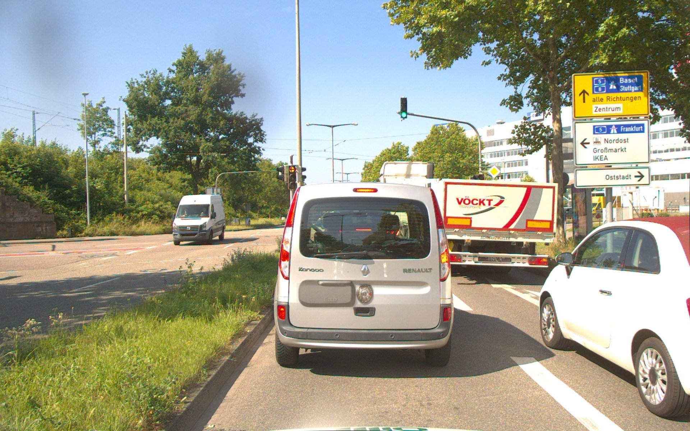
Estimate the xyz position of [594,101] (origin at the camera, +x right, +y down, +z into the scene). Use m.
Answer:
(6.50, -2.80, 15.48)

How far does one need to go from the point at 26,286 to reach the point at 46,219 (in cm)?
3053

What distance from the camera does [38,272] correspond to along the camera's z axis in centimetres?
1851

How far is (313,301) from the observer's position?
18.3 feet

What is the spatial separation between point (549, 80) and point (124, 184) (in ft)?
157

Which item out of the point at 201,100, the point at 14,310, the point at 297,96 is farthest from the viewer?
the point at 201,100

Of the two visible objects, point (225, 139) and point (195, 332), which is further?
point (225, 139)

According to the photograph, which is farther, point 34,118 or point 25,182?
point 34,118

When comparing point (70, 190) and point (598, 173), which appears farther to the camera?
point (70, 190)

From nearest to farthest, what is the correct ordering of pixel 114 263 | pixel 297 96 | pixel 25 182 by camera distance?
1. pixel 114 263
2. pixel 297 96
3. pixel 25 182

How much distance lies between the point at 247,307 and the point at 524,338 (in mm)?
3660

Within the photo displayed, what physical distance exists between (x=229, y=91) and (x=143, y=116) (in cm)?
1103

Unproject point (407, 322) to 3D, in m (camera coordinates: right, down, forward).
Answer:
(0.52, 0.96, 5.28)

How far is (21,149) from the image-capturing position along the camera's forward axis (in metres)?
46.1

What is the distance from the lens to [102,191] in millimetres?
46188

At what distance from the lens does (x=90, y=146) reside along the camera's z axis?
55498 mm

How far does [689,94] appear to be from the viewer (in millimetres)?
15475

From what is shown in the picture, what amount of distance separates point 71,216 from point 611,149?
131ft

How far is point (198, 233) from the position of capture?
1224 inches

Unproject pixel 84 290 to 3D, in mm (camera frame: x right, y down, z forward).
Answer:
(-5887, 1657, 12822)

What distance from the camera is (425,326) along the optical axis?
5341 millimetres

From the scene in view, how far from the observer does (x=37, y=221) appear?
41.1 meters

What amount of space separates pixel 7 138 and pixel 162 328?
4747 cm
